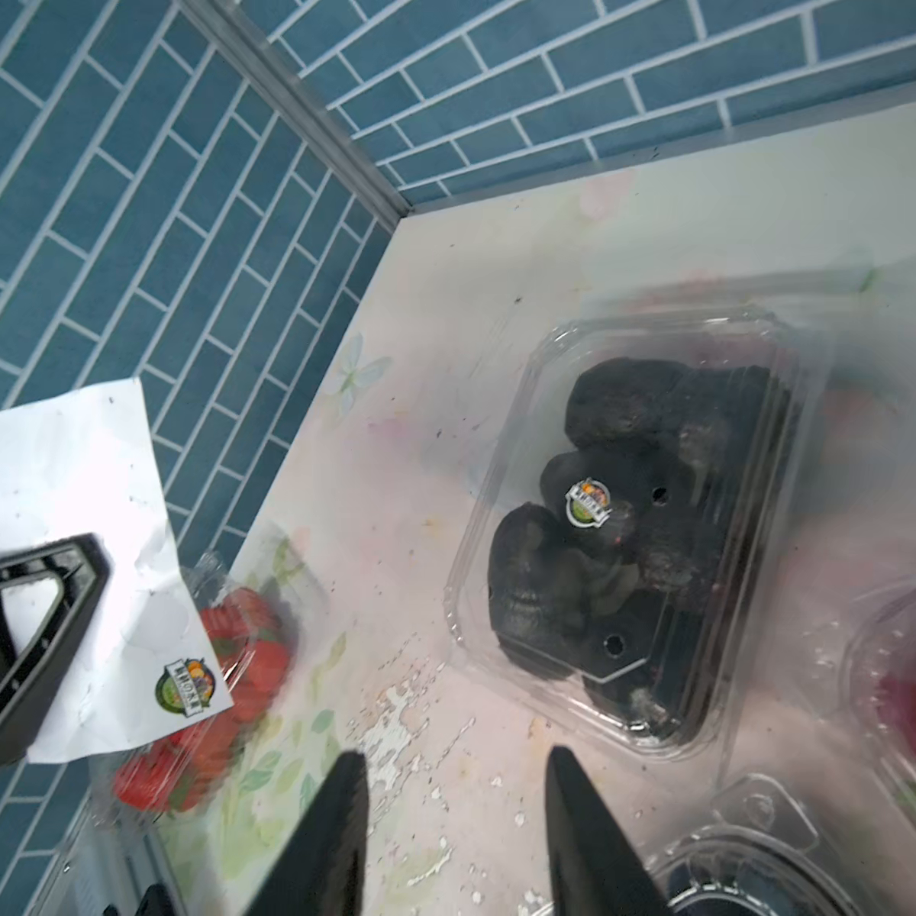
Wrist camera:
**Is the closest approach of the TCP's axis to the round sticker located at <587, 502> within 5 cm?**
No.

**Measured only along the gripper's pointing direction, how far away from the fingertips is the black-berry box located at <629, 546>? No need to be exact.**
Approximately 13 cm.

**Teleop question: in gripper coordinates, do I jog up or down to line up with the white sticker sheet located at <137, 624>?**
Down.

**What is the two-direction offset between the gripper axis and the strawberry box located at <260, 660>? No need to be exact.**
16 cm left, then 25 cm down.

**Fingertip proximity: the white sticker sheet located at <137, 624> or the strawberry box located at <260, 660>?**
The white sticker sheet.

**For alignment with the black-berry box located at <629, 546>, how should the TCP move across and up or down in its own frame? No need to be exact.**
8 cm right, then 4 cm down.

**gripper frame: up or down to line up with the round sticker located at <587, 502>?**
Down.

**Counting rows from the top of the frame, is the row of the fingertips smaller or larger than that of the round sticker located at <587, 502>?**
Larger.

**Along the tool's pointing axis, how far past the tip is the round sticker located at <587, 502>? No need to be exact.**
Approximately 16 cm.

